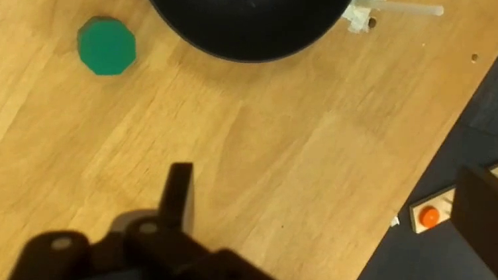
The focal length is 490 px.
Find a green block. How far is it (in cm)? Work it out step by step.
Location: (106, 39)
Edges: (84, 24), (127, 67)
Size in pixels = √((127 - 84)² + (67 - 24)²) = 61 px
Actual size ≈ 3.9 cm
Distance from the camera = focal length × actual size / size in pixels = 490 × 3.9 / 61 = 31.3 cm
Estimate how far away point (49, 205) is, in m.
0.387
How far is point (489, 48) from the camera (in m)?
0.499
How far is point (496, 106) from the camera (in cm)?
156.9
